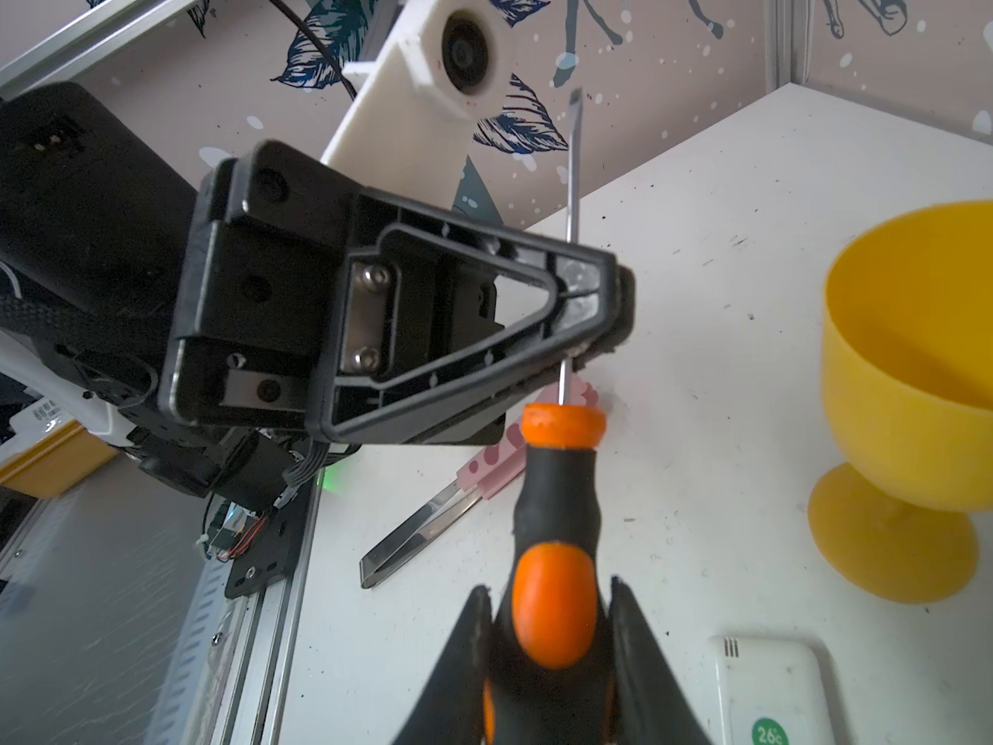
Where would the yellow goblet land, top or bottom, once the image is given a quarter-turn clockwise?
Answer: bottom
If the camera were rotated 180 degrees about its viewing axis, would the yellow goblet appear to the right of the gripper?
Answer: no
